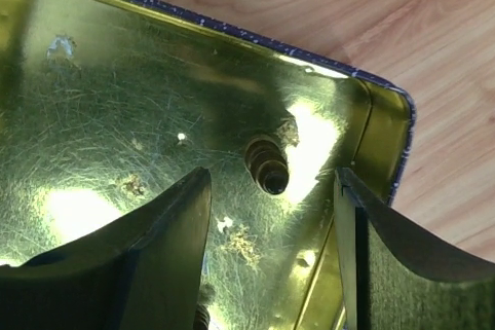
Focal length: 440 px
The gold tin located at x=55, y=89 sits 10 cm from the gripper's fingertips.
